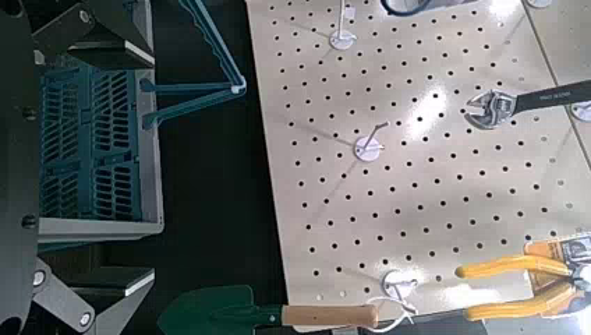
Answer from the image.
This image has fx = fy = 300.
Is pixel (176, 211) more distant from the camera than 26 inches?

No.

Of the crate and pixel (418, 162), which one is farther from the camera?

Pixel (418, 162).

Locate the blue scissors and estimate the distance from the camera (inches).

Can't see any blue scissors.

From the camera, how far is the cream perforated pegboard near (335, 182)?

Roughly 15.9 inches.

